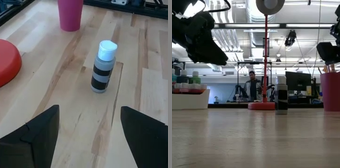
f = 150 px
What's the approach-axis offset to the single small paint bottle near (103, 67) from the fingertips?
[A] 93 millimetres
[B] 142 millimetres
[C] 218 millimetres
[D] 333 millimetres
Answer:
[B] 142 millimetres
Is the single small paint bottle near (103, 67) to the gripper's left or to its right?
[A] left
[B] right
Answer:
[B] right
